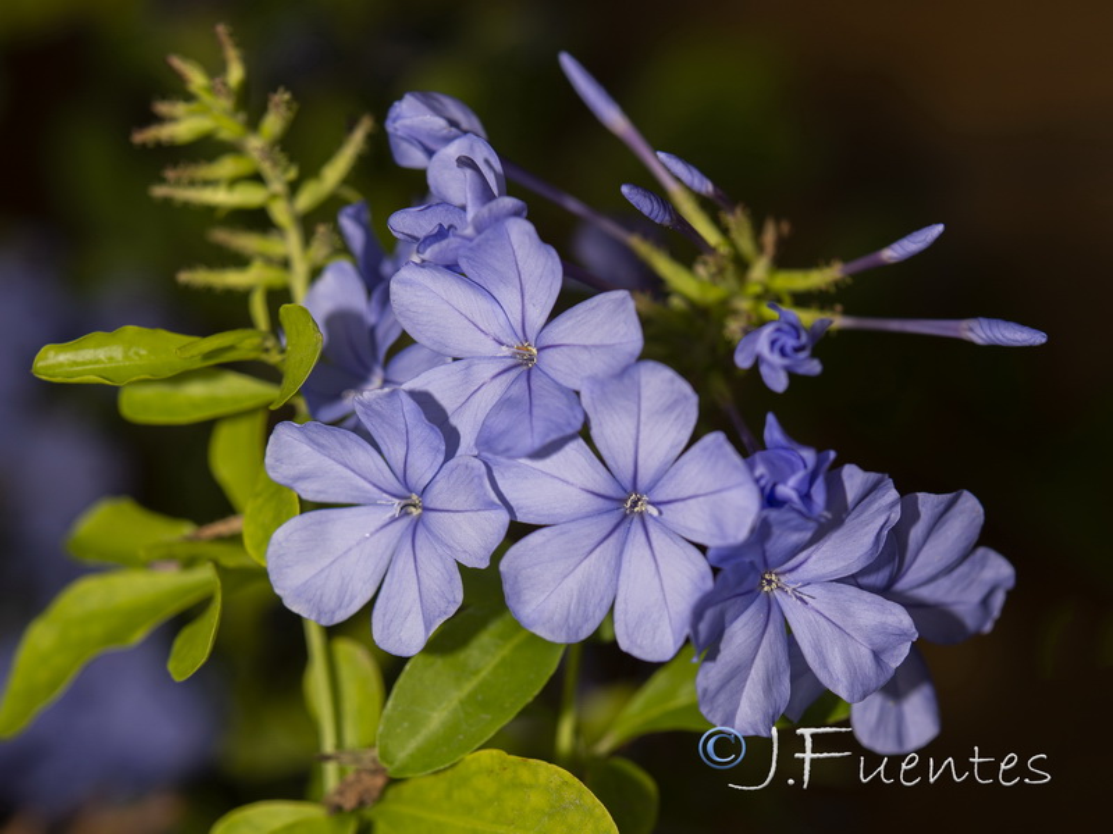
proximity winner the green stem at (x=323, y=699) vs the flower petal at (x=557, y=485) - The flower petal.
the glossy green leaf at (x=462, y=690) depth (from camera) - 16.7 cm.
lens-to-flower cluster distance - 15.4 cm.
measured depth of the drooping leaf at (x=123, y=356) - 16.6 cm.
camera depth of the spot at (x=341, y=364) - 17.7 cm.
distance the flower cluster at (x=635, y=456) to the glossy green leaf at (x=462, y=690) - 3.1 cm.
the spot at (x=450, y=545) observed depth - 15.6 cm.
